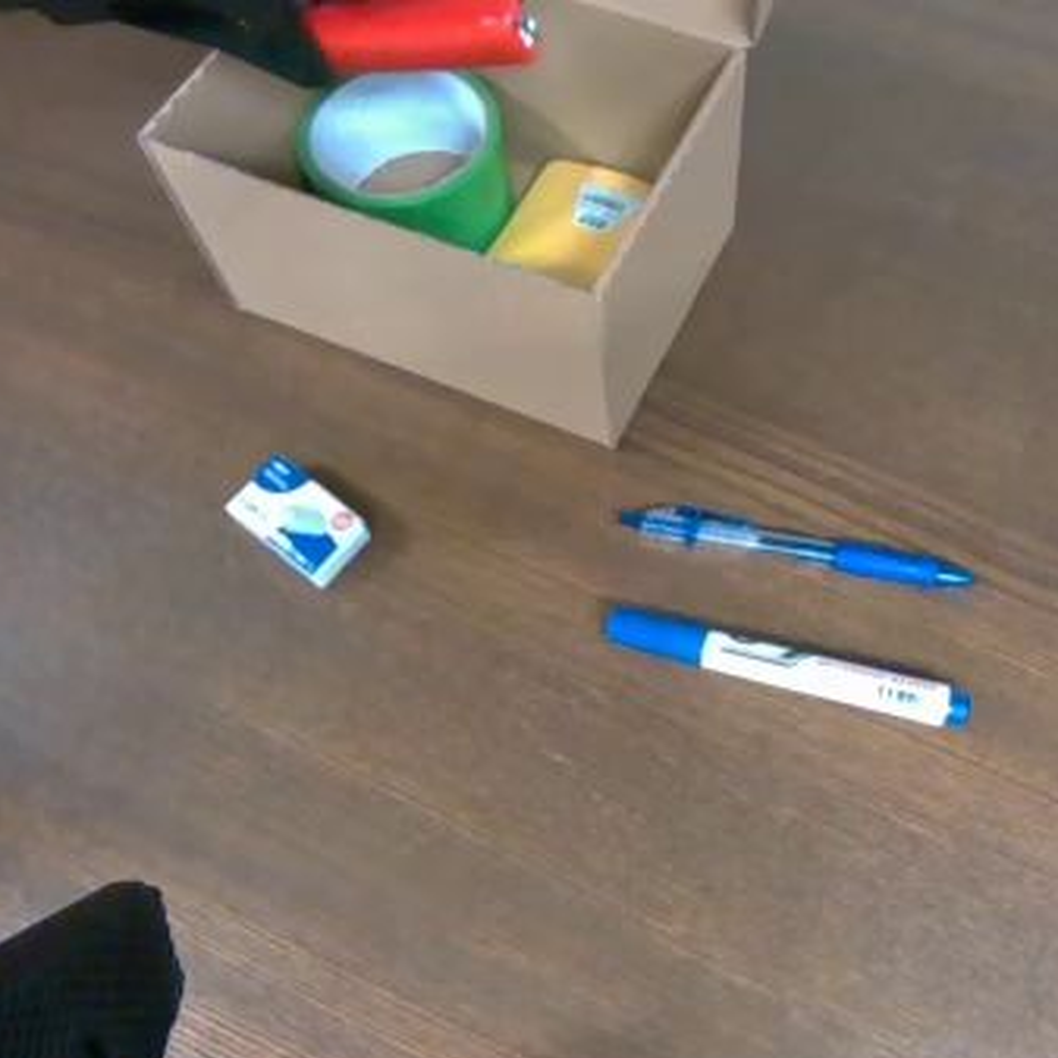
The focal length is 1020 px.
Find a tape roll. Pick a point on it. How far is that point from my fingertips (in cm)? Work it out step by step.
Where the fingertips would meet: pixel (660, 936), depth ≈ 9.5 cm
Tape roll: pixel (397, 127), depth ≈ 48.0 cm
Forward = object depth - fingertip depth = 48.0 - 9.5 = 38.5 cm
Right of the fingertips ≈ -12.6 cm
Down from the fingertips ≈ -24.1 cm
Straight-line distance = sqrt(forward^2 + right^2 + down^2) = sqrt(38.5^2 + (-12.6)^2 + (-24.1)^2) = 47.1 cm
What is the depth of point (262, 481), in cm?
41.6
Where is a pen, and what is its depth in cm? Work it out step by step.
Location: (905, 695)
Edges: (606, 622), (972, 713)
Size in pixels = sqrt((972 - 606)^2 + (713 - 622)^2) = 377 px
Actual size ≈ 14.1 cm
Distance from the camera = focal length * actual size / size in pixels = 1020 * 14.1 / 377 = 38.1 cm
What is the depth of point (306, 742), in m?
0.387
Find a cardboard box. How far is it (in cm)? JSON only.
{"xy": [626, 105], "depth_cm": 44.2}
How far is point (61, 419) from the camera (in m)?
0.447
